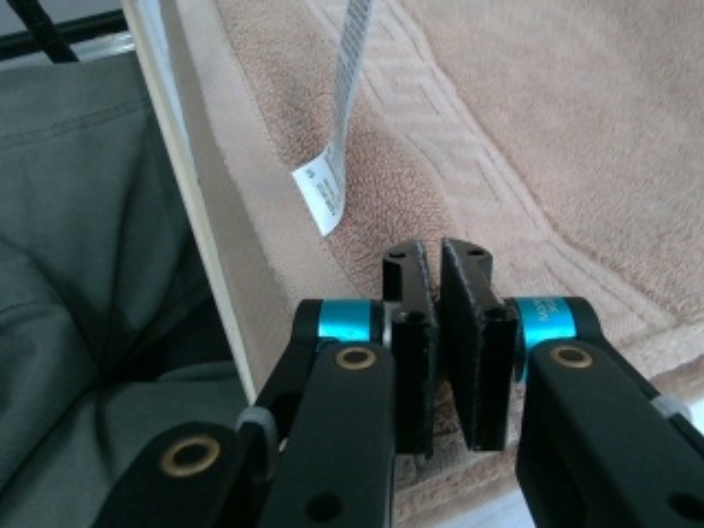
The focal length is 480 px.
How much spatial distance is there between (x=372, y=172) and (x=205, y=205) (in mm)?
65

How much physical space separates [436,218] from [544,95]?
0.302 ft

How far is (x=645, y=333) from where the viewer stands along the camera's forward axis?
14.7cm

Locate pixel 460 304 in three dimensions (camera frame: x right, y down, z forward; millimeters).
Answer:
(21, 8, 92)

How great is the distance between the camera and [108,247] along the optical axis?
30.7 cm

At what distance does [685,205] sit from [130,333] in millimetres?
323

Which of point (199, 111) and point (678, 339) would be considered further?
point (199, 111)

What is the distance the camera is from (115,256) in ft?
1.02

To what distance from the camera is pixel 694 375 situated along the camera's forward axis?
0.482 feet

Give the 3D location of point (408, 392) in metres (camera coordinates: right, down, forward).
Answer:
(0.010, 0.023, 0.085)

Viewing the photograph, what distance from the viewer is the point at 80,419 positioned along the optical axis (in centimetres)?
24.6

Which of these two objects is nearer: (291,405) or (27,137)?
(291,405)

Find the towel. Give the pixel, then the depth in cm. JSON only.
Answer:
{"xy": [630, 133], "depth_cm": 20.3}

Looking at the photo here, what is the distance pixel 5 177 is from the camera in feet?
0.97

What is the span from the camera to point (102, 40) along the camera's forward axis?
1.24m

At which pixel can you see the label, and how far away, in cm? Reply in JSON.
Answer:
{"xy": [328, 188], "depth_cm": 18.0}

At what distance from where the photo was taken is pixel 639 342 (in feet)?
0.47

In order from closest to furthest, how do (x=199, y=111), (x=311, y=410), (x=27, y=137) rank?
(x=311, y=410)
(x=199, y=111)
(x=27, y=137)

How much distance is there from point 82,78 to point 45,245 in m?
0.12
